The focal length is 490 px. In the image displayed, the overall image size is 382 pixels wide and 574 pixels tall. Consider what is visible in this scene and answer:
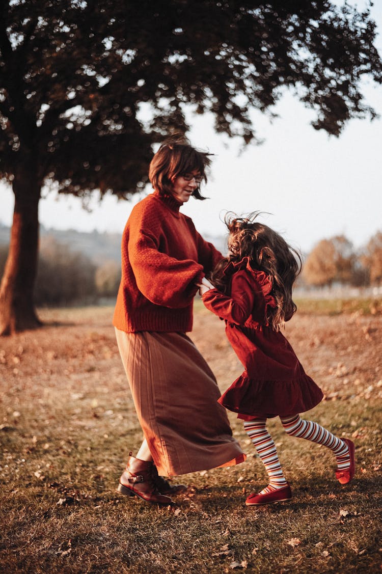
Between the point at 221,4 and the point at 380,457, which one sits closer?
the point at 380,457

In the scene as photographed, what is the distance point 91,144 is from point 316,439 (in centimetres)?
983

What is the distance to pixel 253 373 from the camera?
301 cm

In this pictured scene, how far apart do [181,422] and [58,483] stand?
145cm

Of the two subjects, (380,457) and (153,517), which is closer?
(153,517)

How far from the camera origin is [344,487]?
11.1ft

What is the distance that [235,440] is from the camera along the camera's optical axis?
329 cm

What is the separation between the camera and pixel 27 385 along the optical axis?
25.5 ft

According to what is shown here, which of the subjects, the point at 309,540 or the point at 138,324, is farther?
the point at 138,324

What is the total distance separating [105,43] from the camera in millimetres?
8984

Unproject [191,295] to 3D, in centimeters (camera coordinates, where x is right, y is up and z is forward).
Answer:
(0, -5, 306)

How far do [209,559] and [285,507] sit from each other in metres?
0.72

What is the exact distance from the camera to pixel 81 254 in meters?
25.0

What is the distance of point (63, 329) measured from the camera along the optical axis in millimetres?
12156

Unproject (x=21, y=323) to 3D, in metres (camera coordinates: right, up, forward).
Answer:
(-4.13, -0.88, 11.87)

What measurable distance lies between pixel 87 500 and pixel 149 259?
1886 millimetres

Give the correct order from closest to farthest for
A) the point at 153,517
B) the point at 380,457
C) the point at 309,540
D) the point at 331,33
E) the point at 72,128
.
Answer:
the point at 309,540, the point at 153,517, the point at 380,457, the point at 331,33, the point at 72,128

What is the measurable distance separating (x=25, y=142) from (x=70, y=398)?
22.7 feet

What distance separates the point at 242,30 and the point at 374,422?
7260 millimetres

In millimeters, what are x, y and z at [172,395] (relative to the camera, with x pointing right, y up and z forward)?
(-118, -707, 3168)

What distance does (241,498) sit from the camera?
3391 mm

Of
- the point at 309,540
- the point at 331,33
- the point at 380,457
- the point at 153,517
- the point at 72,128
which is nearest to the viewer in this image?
the point at 309,540

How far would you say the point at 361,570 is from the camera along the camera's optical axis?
2.34m
